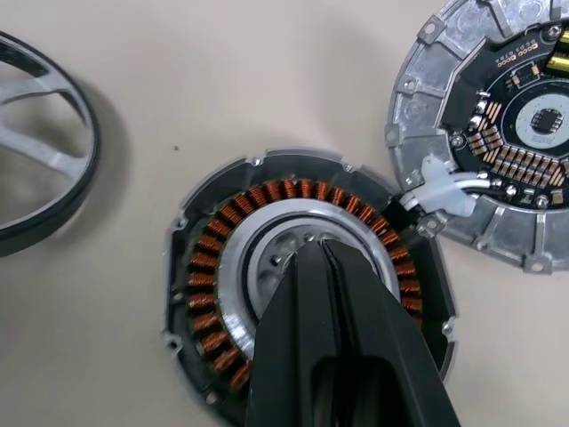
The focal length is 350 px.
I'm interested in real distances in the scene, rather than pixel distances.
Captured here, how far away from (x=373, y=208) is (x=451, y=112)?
0.041 meters

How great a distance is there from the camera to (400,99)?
11.6cm

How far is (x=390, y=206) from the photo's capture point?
0.127m

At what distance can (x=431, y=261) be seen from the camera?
118 mm

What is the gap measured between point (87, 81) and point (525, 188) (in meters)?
0.168

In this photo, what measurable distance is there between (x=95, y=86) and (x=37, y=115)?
0.025 metres

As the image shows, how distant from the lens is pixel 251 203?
117 millimetres

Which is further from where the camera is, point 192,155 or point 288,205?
point 192,155

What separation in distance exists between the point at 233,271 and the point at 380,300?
4.8 centimetres

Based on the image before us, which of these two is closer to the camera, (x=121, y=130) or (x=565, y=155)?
(x=565, y=155)

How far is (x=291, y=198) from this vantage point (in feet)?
0.392

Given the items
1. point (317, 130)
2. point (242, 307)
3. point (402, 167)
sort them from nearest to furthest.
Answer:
point (242, 307) → point (402, 167) → point (317, 130)

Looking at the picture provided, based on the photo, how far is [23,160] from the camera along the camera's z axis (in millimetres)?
121

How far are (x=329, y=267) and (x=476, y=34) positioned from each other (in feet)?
0.270

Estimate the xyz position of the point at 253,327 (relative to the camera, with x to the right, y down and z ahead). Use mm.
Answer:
(-7, 32, 97)

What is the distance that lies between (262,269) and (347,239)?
0.103 ft

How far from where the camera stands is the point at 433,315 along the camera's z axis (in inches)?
4.40

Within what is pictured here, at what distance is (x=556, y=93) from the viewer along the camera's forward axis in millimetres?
99

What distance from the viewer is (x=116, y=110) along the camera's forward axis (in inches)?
5.56

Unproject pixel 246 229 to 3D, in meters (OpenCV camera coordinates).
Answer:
(-0.010, 0.005, 0.109)

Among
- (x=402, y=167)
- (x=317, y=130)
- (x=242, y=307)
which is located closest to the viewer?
(x=242, y=307)

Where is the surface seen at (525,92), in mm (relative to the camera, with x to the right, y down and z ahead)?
(73, -36, 103)

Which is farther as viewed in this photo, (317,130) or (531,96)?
(317,130)
